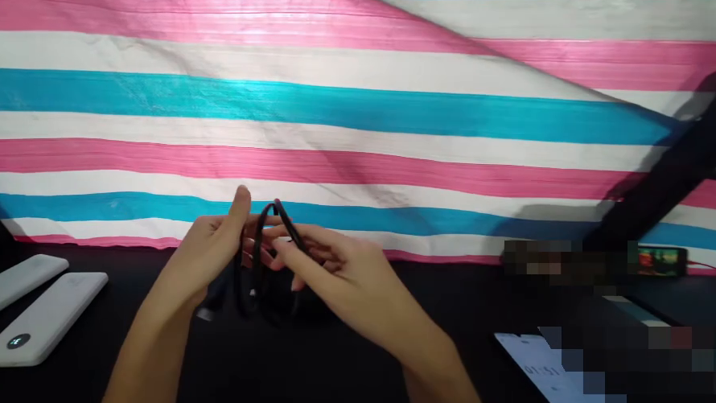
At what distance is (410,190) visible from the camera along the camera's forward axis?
55.8 centimetres

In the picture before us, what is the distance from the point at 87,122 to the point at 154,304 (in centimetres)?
41.8

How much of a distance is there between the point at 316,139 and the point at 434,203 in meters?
0.298

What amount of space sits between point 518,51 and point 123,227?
33.89 inches

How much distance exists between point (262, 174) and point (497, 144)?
0.386 meters

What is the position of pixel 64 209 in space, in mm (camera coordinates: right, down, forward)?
(-628, 38, 410)

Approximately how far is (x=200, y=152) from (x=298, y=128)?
0.182m

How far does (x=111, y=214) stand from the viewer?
0.446 metres

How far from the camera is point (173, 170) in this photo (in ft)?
1.279

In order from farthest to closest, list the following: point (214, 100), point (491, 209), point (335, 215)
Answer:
point (491, 209) > point (335, 215) > point (214, 100)

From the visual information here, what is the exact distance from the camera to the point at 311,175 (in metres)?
0.447

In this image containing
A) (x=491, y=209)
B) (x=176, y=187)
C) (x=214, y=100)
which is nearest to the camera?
(x=214, y=100)

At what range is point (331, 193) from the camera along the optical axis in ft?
1.599

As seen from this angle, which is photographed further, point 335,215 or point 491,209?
point 491,209

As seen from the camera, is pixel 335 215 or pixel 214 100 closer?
pixel 214 100

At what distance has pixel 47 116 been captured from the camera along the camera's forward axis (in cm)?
27.0

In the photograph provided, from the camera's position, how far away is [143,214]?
46.5cm

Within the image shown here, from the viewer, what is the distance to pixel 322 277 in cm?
20.7

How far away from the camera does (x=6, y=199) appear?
37.5 centimetres

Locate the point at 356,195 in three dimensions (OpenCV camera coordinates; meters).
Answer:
(-0.004, -0.014, 0.510)

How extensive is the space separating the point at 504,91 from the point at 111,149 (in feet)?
2.092

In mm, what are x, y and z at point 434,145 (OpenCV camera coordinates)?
(118, -121, 455)
